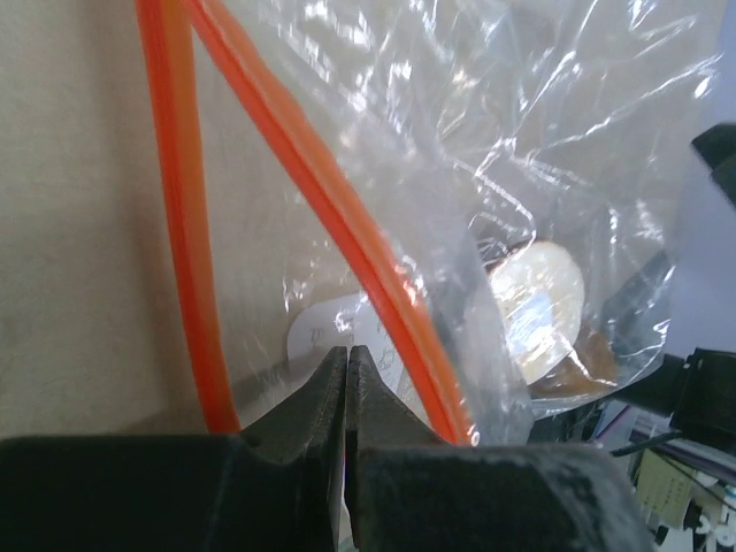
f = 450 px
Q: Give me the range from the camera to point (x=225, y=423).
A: Somewhere near 12.6 cm.
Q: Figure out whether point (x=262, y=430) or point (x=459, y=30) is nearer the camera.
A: Should be point (x=262, y=430).
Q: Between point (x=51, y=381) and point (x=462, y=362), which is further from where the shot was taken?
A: Point (x=462, y=362) lies farther out.
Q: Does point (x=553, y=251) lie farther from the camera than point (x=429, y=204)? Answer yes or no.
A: Yes.
